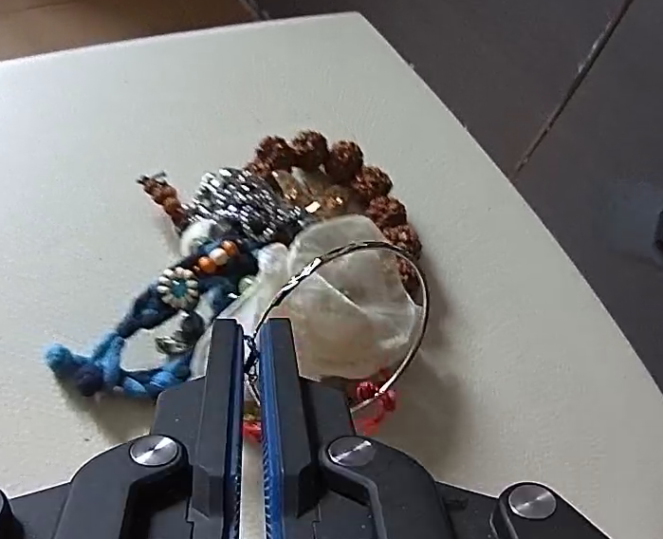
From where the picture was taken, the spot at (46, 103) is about 24.4 cm away.
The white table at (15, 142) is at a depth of 22.6 cm.
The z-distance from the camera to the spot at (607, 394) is 24.8 cm.
